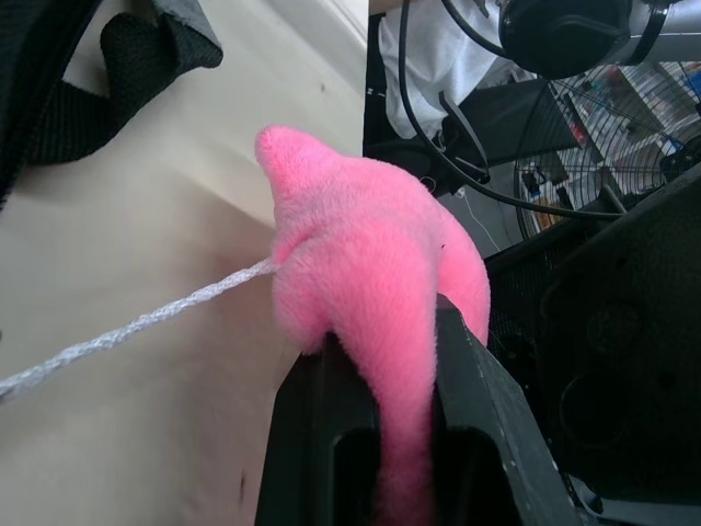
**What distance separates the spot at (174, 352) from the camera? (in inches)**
In camera coordinates, the spot at (174, 352) has a depth of 4.1 in.

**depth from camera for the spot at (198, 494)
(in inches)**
The camera sees the spot at (198, 494) at a depth of 3.7 in.

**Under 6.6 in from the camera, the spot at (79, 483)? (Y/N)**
Y

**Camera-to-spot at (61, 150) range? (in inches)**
The camera sees the spot at (61, 150) at a depth of 3.9 in.

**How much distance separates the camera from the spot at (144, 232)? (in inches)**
The range from the camera to the spot at (144, 232) is 4.4 in.

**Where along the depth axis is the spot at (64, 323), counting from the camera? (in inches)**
Measured from the camera, the spot at (64, 323) is 3.5 in away.

